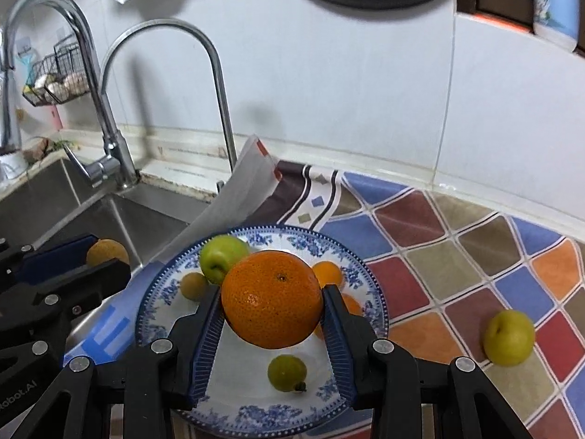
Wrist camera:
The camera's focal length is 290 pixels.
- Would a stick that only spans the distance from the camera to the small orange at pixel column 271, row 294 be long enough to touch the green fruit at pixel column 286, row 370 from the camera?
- no
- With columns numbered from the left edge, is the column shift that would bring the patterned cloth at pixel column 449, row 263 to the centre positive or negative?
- negative
